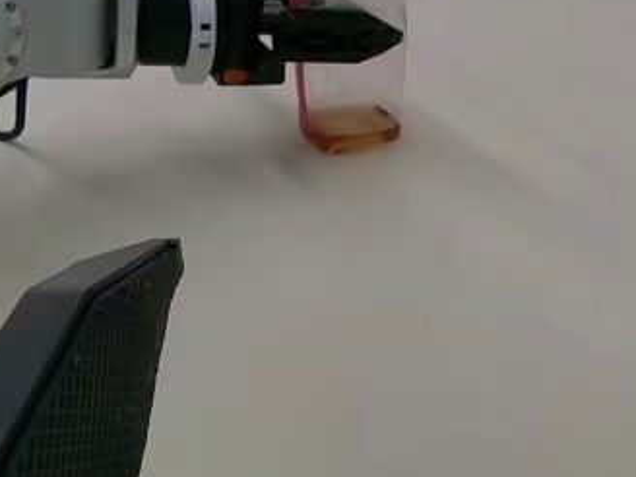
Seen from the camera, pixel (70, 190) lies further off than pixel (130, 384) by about 332 millimetres.
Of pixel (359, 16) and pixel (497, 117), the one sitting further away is pixel (497, 117).
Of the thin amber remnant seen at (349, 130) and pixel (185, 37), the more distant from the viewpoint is the thin amber remnant seen at (349, 130).
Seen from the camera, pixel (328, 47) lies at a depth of 386 millimetres.
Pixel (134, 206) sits 405 millimetres from the camera.
